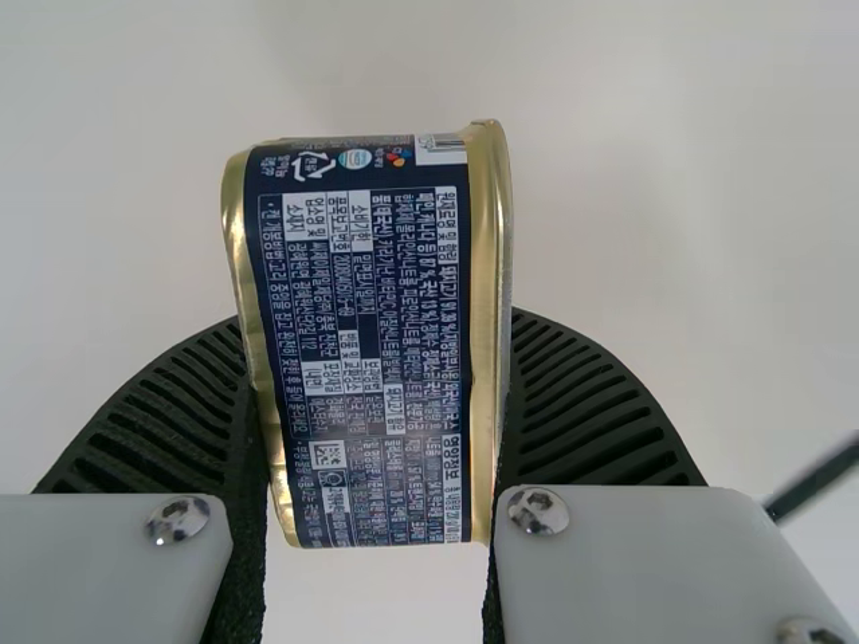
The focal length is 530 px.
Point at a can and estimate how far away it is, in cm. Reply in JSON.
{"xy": [368, 242], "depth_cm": 8.6}
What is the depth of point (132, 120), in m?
0.198
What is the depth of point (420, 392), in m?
0.094
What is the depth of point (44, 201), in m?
0.199
